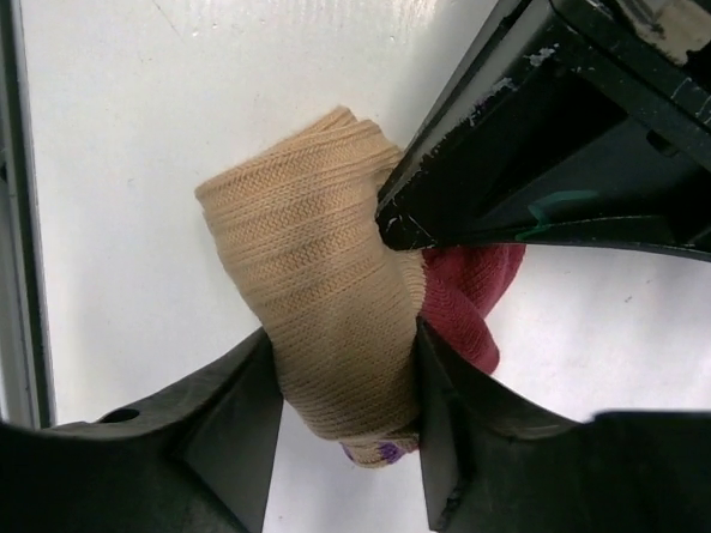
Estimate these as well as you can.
1. Which sits in front relative to the camera, the point at (161, 226) or the point at (507, 237)?
[A] the point at (507, 237) [B] the point at (161, 226)
[A] the point at (507, 237)
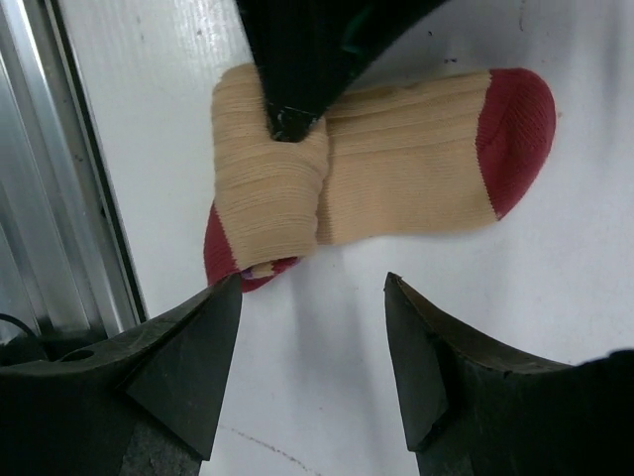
2. Which sits in front relative to the camera, the point at (401, 267) or the point at (449, 431)?
[A] the point at (401, 267) [B] the point at (449, 431)
[B] the point at (449, 431)
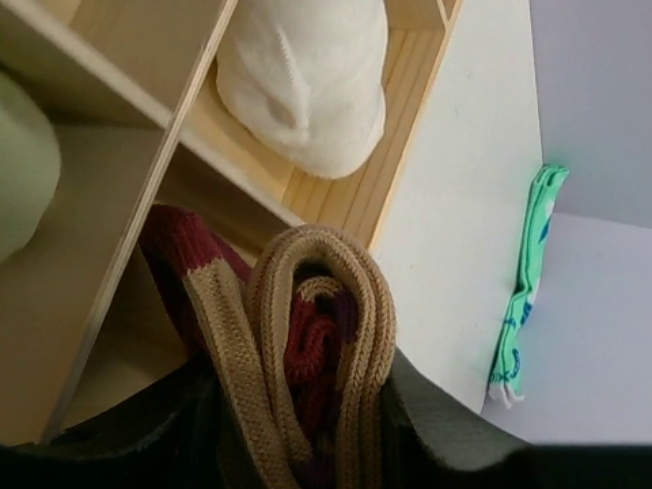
3. Which sits in front relative to the camera, the point at (549, 333) or the point at (416, 321)?
[A] the point at (416, 321) [B] the point at (549, 333)
[A] the point at (416, 321)
